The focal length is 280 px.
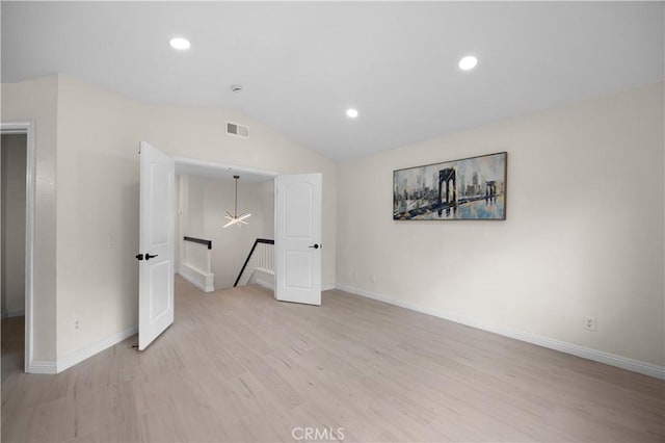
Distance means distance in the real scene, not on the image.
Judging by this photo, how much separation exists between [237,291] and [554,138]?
5125 millimetres

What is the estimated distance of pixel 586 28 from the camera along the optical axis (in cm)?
204

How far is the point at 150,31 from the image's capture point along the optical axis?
2.22m

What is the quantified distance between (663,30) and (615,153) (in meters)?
0.99

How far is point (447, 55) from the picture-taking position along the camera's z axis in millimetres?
2479

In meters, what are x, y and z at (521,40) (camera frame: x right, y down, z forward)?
(1.49, -1.44, 2.21)

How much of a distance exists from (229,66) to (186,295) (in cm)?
386

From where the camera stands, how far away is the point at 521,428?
1.81 m

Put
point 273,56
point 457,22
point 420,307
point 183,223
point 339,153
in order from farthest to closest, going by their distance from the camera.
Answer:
point 183,223 > point 339,153 > point 420,307 > point 273,56 > point 457,22

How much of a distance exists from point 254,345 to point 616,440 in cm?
287

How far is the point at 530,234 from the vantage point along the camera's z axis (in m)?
3.10

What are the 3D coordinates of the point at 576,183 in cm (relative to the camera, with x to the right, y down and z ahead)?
(245, -38, 282)

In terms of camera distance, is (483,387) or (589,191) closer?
(483,387)

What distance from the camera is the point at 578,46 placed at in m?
2.20

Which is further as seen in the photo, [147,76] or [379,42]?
[147,76]

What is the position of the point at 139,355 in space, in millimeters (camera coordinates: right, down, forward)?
(-1892, 1311, 2746)

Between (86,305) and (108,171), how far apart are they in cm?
136

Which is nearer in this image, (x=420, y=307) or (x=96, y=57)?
(x=96, y=57)

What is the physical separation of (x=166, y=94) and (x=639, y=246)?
5011 millimetres

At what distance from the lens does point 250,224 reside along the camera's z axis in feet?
27.0

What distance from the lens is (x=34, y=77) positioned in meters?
2.49

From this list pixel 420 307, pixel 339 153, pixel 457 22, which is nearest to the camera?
pixel 457 22

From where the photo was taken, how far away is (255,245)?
20.0 feet
